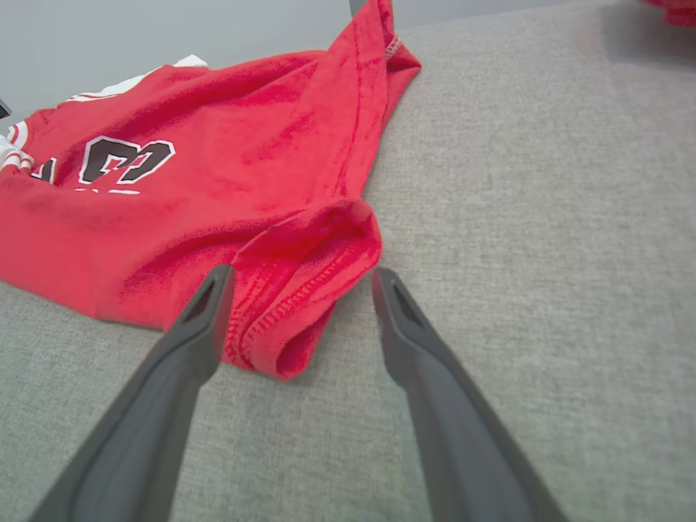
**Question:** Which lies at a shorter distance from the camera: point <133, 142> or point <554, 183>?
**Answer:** Point <554, 183>.

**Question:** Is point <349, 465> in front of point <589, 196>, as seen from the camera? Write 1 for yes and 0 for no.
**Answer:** 1

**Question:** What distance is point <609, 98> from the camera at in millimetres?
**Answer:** 186mm.

